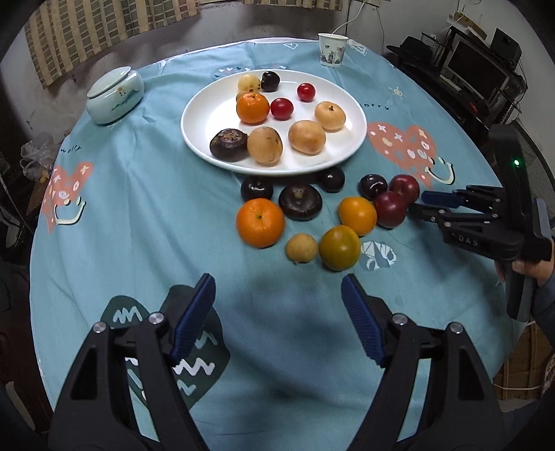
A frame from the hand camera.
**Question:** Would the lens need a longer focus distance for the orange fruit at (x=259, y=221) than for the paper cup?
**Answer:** no

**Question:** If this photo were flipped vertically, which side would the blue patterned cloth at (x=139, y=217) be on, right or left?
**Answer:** left

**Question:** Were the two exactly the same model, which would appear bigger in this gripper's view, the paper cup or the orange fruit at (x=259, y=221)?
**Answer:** the orange fruit

